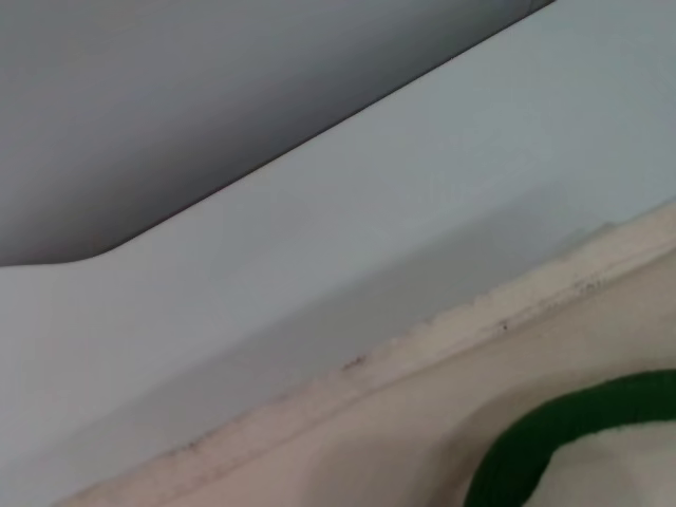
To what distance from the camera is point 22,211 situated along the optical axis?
0.253 metres

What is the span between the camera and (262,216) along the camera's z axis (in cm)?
28.5

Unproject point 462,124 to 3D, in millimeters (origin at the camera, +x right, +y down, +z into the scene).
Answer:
(63, -63, 308)

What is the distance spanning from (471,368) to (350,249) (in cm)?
9.7

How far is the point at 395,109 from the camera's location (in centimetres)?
31.1

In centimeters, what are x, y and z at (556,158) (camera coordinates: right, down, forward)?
(10.4, -4.5, 29.9)

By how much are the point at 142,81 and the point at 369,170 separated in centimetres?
10.7

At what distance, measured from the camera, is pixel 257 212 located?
0.285 metres

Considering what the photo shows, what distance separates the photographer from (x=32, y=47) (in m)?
0.202

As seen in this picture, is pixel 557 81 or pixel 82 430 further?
pixel 557 81

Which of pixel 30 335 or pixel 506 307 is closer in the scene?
pixel 506 307

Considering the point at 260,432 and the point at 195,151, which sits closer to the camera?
the point at 260,432

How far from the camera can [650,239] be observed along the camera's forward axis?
0.193m

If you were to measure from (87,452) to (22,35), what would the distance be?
0.146 metres

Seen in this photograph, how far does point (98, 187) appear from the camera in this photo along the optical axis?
26.9 cm

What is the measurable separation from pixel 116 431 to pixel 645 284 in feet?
0.630

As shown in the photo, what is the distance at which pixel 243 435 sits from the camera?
0.173 metres
